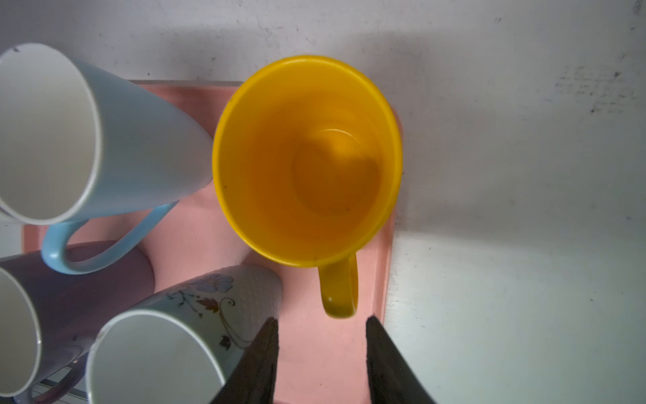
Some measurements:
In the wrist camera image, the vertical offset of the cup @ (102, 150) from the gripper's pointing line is 0.060 m up.
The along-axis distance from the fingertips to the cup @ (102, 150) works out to 0.040 m.
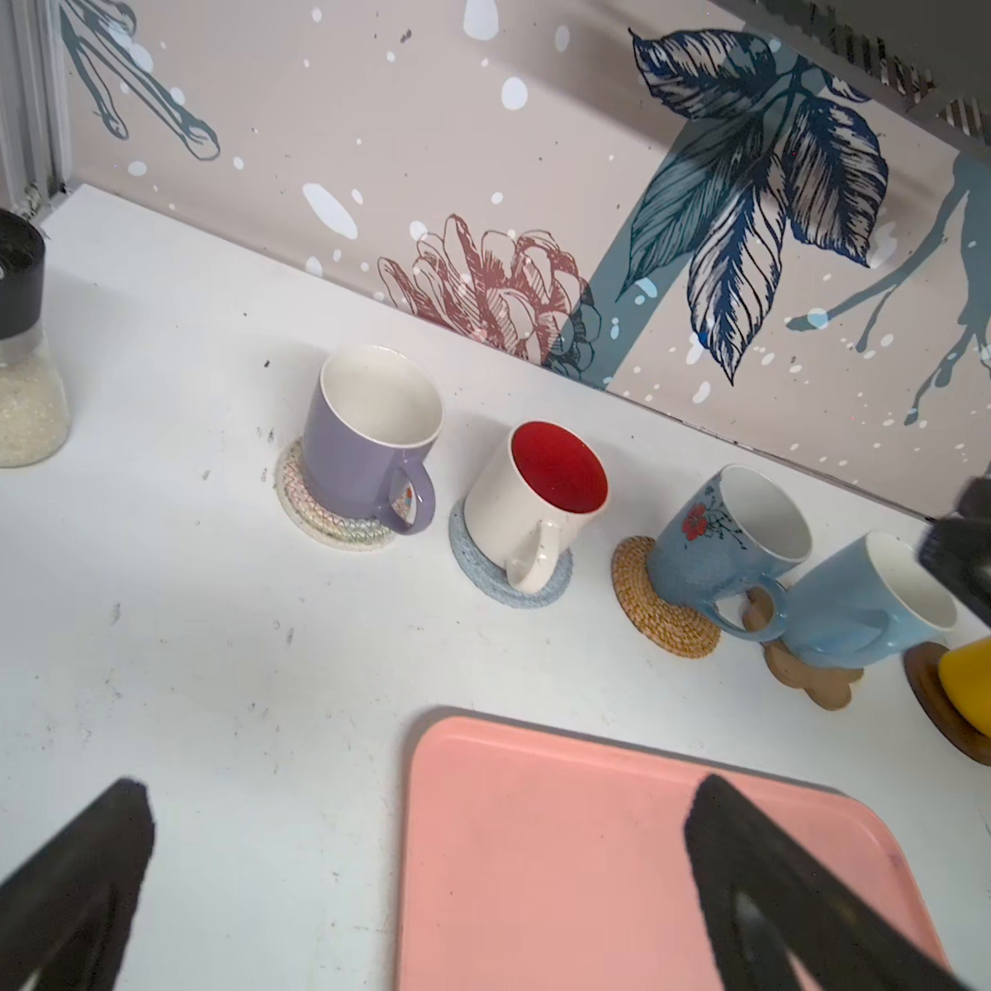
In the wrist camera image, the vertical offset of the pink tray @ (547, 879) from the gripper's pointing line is 0.241 m down.
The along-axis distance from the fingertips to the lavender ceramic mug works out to 0.260 m.
